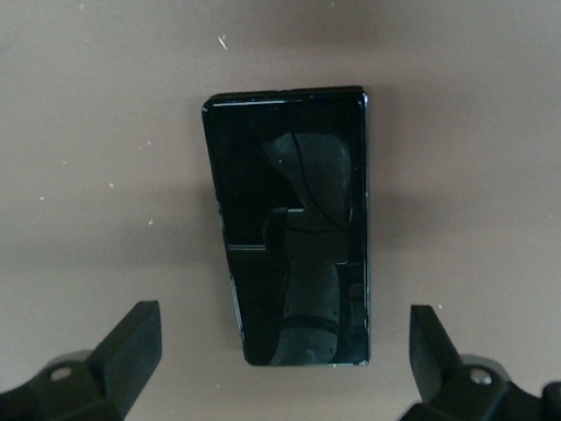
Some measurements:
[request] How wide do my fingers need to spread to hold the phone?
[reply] 7.0 centimetres
